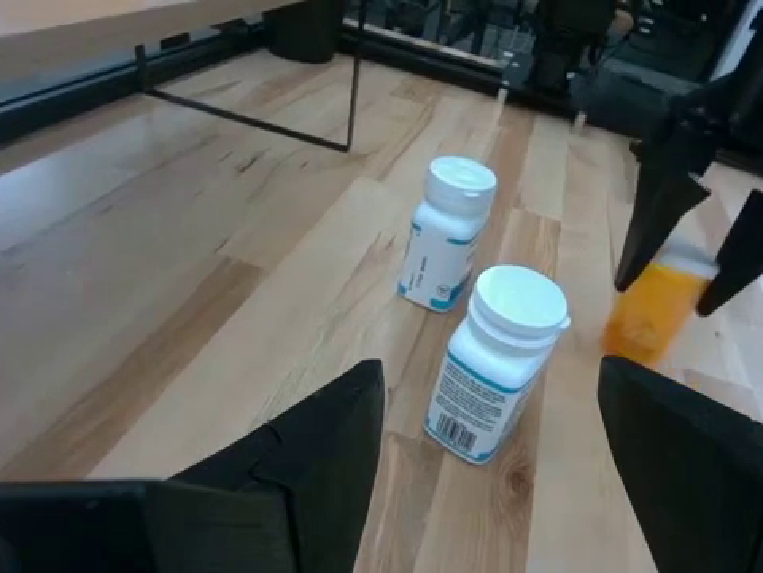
Using clock directions with 12 straight ahead, is the white bottle seen at column 507, row 333 nearer 9 o'clock or 3 o'clock for someone in front of the camera facing it?
9 o'clock

If you read the image row by row starting at the bottom edge, which of the white bottle seen at column 507, row 333 or the white cap seen at column 461, row 183 comes up first?
the white bottle

